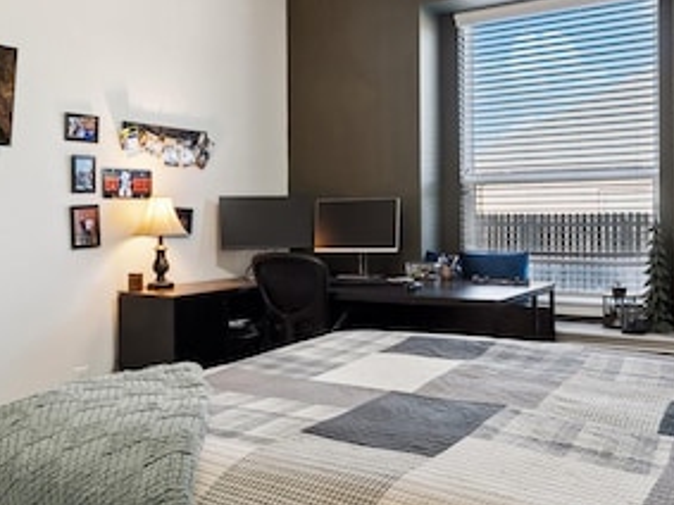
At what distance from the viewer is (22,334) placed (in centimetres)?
325

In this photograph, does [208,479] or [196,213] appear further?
[196,213]

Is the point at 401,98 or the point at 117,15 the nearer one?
the point at 117,15

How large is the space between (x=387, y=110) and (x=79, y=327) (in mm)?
2195

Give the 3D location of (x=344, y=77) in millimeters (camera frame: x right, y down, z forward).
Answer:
(64, -1191, 4481)

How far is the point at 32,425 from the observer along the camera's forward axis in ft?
4.70

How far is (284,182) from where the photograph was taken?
4.79 metres

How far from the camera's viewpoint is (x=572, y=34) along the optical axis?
152 inches

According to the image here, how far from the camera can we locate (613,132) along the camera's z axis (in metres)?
3.78

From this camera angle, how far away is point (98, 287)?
142 inches

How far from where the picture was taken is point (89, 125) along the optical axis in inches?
137

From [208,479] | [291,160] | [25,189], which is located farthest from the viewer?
[291,160]

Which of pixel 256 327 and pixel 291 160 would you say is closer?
pixel 256 327

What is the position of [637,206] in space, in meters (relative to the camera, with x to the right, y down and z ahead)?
(1.73, -0.27, 3.73)

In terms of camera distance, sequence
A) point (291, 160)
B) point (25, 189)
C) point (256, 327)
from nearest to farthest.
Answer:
point (25, 189) < point (256, 327) < point (291, 160)

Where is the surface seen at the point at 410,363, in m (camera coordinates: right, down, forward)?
(0.22, 0.31, 1.96)

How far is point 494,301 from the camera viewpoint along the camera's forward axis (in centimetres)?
316

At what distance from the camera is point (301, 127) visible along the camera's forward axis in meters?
4.71

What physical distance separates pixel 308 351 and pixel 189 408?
2.39 ft

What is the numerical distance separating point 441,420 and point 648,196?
112 inches

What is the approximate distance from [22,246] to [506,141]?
2.76 meters

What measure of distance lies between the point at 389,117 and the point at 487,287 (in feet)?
4.37

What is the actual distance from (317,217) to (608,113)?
6.23 ft
